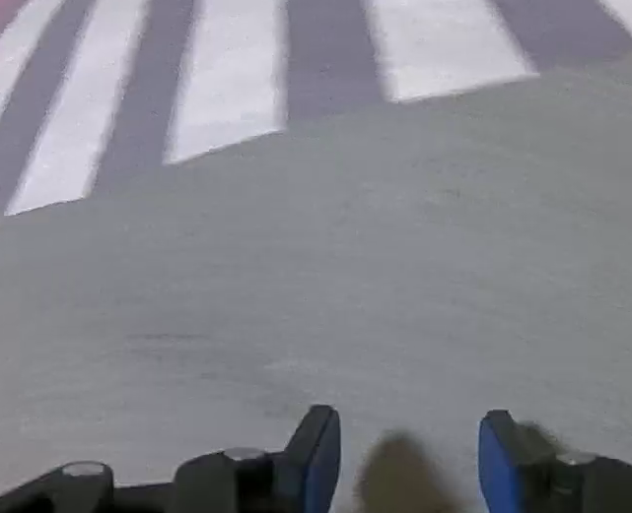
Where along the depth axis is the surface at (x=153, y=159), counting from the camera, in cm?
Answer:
33.8
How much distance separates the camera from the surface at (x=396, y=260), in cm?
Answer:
23.9
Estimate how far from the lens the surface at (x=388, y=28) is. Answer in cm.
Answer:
34.4
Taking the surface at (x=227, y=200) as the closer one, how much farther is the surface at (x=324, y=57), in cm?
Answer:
5.2
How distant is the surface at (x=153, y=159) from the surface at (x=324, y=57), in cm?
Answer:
9.5
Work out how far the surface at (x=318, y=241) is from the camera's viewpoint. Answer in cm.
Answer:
25.8
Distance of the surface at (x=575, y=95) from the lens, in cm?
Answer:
26.2
